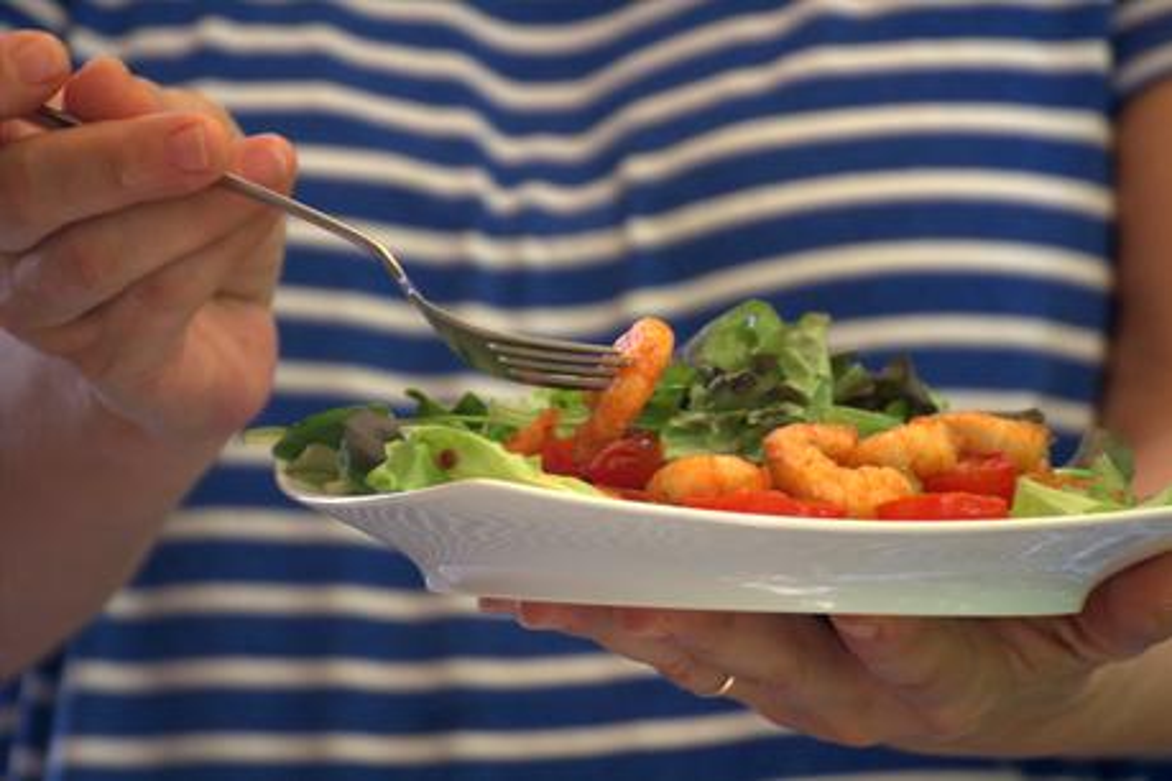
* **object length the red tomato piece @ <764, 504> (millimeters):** 42
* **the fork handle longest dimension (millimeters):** 118
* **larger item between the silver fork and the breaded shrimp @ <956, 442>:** silver fork
